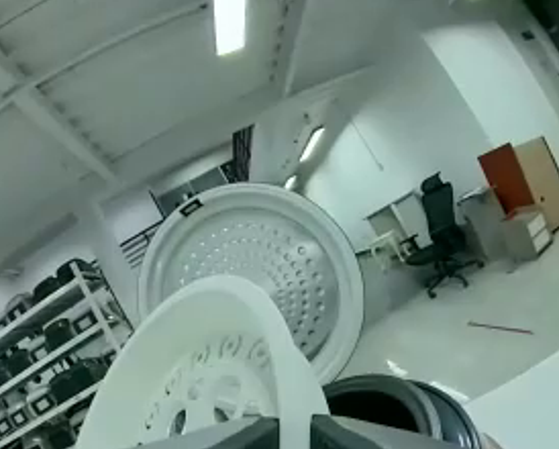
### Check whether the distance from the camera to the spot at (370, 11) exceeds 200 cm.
Yes.

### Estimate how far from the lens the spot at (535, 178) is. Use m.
2.39 m.

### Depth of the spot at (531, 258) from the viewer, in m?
2.21 m.

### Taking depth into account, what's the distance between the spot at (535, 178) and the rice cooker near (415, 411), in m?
3.22 m.

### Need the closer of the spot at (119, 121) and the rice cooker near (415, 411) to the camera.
The rice cooker near (415, 411).

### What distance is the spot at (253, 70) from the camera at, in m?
3.05 m.

